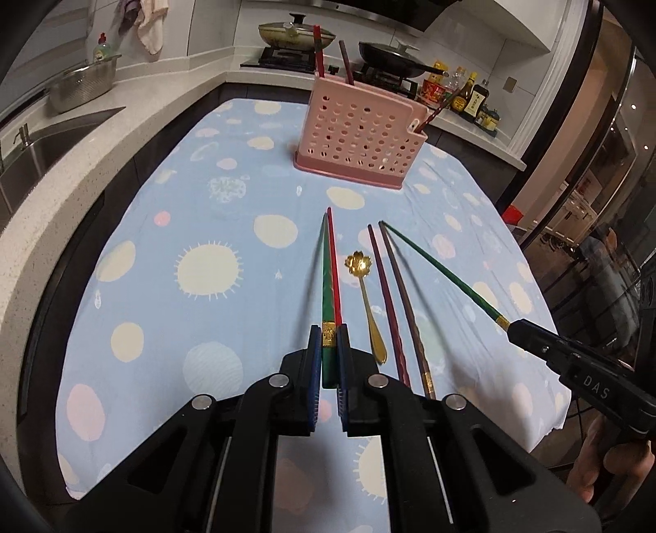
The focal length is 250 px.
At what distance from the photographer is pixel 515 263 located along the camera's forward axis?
0.380 meters

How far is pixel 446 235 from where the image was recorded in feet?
1.157

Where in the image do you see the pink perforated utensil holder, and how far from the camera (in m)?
(358, 135), 0.319 m

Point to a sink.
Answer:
(53,139)

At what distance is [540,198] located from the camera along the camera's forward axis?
1.742 metres

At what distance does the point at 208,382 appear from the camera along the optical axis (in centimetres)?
15.8

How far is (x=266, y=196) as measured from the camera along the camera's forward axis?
0.299 m

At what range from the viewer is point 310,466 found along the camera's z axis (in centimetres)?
13.7

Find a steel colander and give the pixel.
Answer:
(83,82)

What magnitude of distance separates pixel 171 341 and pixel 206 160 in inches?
10.52

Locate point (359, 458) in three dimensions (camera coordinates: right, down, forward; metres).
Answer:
(0.023, 0.144, 0.148)

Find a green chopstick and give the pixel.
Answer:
(326, 295)

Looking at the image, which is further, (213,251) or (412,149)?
(412,149)

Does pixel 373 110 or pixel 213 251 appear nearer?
pixel 213 251

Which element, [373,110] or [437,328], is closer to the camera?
[437,328]

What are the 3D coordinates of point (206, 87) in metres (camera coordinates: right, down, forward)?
(-0.308, -0.448, 0.461)

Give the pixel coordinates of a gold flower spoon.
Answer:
(364, 299)

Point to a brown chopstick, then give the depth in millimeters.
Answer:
(411, 318), 243 millimeters

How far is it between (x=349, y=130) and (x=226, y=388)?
332 millimetres

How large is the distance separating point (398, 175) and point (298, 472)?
407 millimetres

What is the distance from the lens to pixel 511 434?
17.4cm

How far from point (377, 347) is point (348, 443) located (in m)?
0.088

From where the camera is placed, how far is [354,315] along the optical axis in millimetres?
230
